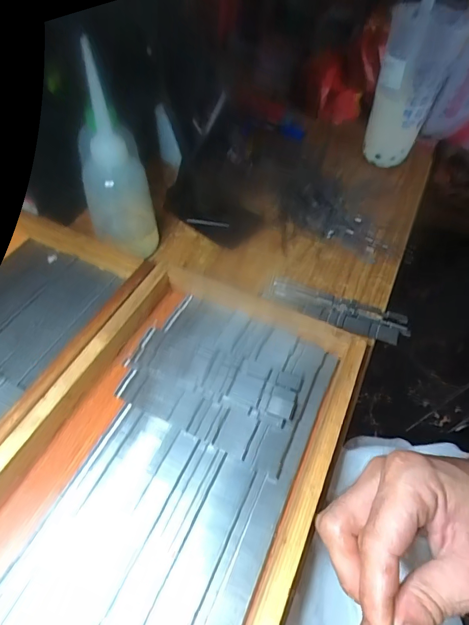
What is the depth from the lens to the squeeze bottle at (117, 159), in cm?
34.5
